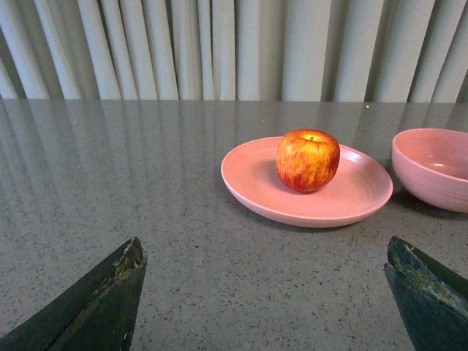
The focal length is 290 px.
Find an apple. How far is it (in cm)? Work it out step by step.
Location: (308, 153)
Edge pixels: (276, 160), (338, 160)
Span in the image = 338 - 276 = 62 px
Real span ≈ 6.7 cm
Depth = focal length × real span / span in the image = 290 × 6.7 / 62 = 31.3 cm
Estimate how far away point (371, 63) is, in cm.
68.1
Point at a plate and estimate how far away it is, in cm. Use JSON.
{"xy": [360, 189], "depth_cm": 33.8}
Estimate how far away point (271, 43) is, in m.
0.672
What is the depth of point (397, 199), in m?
0.336
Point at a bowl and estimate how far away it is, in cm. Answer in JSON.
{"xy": [429, 157], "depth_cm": 38.3}
